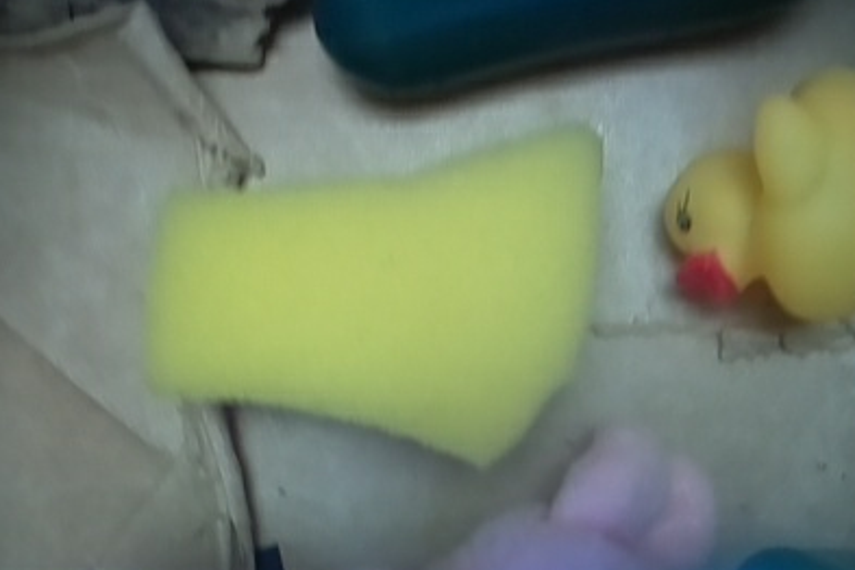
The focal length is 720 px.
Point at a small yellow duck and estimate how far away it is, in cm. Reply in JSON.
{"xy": [799, 216], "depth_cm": 9.1}
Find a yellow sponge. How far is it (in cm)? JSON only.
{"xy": [414, 305], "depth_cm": 9.1}
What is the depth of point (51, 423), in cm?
12.1
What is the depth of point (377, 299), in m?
0.092
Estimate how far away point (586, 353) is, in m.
0.117
